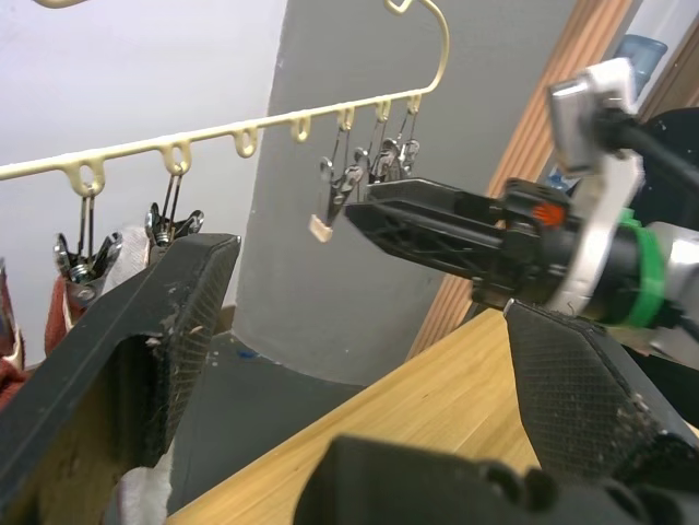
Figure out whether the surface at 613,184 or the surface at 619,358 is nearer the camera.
Should be the surface at 619,358.

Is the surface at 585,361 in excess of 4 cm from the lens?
yep

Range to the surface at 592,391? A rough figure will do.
The depth is 7 cm.

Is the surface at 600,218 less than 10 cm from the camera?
nope

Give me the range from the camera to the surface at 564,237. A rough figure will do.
Maybe 19 cm.

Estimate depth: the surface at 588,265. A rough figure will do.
It's about 18 cm away.

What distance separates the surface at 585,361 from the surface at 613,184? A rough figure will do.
Roughly 13 cm in a straight line.

